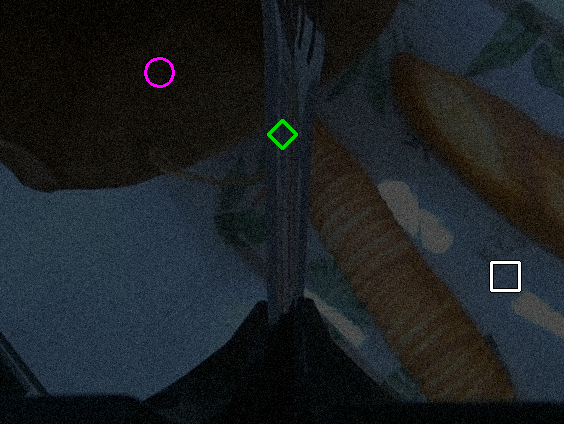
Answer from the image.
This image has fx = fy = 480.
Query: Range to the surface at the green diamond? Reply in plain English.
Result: The surface at the green diamond has a depth from the camera of 0.138 m.
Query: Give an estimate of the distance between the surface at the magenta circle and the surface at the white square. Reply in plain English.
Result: The distance separating the surface at the magenta circle and the surface at the white square is roughly 0.303 m.
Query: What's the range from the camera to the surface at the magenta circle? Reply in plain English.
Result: The surface at the magenta circle sits 0.372 m from the camera.
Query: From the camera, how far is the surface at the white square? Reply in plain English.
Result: The picture puts the surface at the white square at a depth of 0.354 m.
